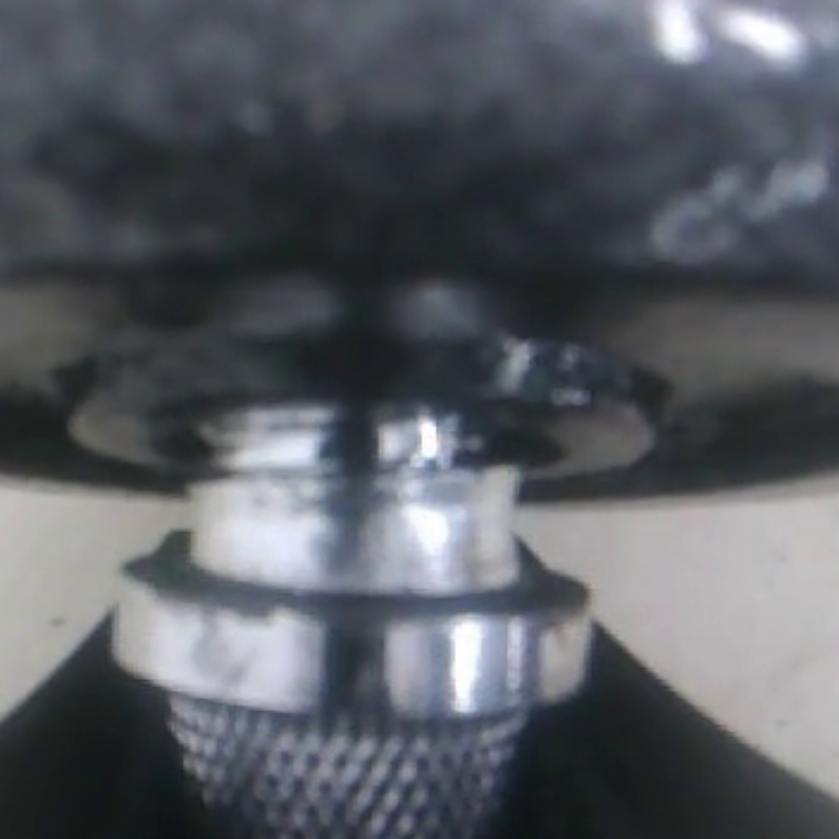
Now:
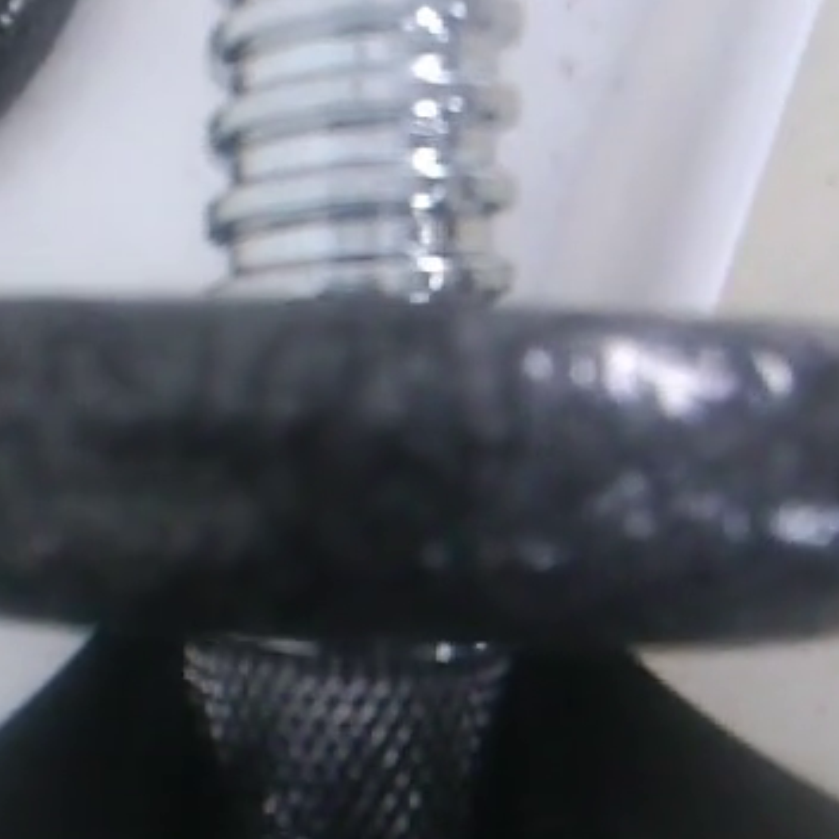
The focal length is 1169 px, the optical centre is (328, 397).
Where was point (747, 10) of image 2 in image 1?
out of view
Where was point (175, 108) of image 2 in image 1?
out of view
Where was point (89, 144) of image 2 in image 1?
out of view
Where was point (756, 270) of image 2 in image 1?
out of view
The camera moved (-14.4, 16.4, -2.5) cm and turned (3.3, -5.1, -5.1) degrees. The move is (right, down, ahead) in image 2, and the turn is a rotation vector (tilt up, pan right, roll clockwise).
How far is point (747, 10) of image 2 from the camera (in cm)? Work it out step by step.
In image 1: out of view, so can't triangulate
Estimated depth ~ 15.5 cm
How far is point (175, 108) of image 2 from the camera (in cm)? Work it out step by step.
In image 1: out of view, so can't triangulate
Estimated depth ~ 16.6 cm
